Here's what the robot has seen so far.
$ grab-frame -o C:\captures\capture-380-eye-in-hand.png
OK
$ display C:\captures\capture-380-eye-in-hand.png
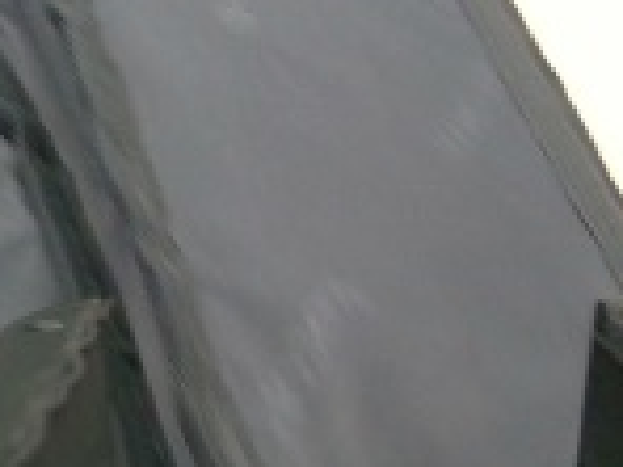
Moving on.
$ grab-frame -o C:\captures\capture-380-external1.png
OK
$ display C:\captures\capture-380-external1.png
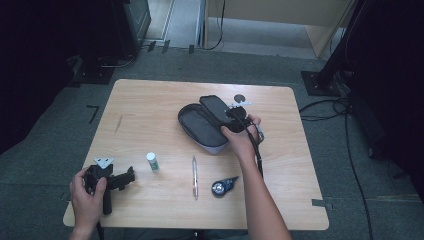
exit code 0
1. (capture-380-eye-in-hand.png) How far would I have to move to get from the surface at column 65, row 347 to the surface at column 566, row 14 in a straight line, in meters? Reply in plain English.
That's roughly 0.170 meters.
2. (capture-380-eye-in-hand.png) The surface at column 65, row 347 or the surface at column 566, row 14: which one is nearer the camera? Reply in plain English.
The surface at column 65, row 347 is nearer.
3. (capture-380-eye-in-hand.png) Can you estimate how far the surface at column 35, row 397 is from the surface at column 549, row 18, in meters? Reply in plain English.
Just about 0.176 meters.
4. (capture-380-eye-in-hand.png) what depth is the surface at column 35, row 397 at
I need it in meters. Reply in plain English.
I'd estimate 0.076 meters.
